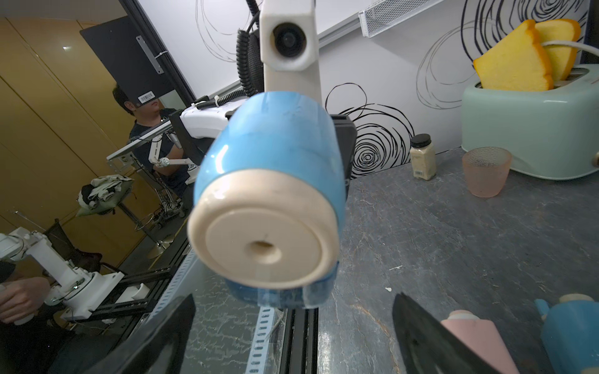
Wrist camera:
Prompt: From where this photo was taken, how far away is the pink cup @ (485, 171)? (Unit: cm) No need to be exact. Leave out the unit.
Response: 40

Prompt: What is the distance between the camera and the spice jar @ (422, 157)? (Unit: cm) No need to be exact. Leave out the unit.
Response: 52

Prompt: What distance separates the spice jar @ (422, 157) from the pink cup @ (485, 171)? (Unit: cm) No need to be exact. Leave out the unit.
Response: 13

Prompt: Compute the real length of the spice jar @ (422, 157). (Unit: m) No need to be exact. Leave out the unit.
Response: 0.11

